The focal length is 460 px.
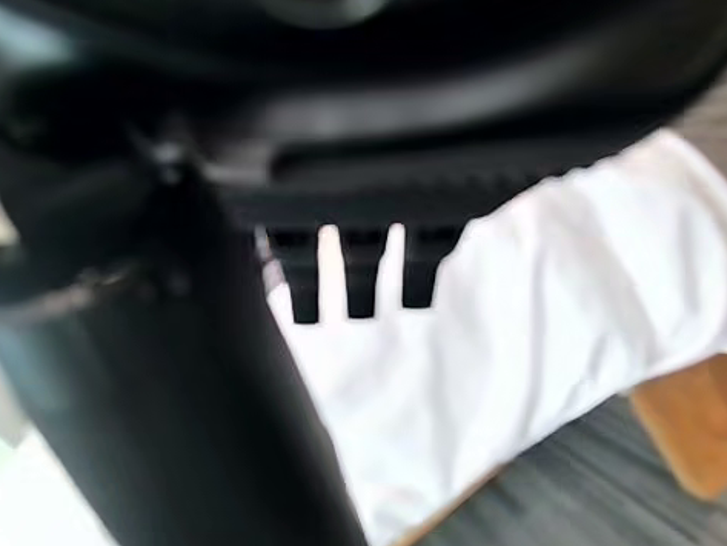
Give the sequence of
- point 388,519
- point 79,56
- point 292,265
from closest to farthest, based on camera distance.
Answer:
point 79,56, point 292,265, point 388,519

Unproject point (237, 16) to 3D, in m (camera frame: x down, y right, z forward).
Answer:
(-0.023, -0.012, 0.045)

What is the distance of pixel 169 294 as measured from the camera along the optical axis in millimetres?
58

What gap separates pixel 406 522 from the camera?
47.7 cm

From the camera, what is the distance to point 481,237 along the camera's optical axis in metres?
0.48

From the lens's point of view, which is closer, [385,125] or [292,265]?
[385,125]

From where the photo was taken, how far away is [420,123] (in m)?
0.05

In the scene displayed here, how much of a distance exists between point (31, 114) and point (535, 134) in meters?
0.06

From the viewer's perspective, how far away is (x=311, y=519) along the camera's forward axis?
0.214ft

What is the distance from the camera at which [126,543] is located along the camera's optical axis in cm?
6.1

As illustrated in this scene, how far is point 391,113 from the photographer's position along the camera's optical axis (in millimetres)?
52

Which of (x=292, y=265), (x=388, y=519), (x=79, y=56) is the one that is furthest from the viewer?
(x=388, y=519)

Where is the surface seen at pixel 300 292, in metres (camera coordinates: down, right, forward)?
(0.008, -0.024, 0.177)

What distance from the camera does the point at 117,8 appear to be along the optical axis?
4.5 cm

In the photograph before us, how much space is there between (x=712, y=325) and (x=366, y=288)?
0.46m

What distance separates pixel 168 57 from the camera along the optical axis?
0.05m

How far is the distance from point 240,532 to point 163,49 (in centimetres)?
5.8

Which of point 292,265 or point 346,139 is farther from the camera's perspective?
point 292,265

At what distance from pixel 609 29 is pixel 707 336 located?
53.6 cm

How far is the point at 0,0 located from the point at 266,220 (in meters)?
0.04

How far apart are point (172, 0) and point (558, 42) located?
0.04 m

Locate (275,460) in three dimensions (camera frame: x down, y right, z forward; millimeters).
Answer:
(26, -12, 63)

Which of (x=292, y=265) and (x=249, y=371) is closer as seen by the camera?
(x=249, y=371)
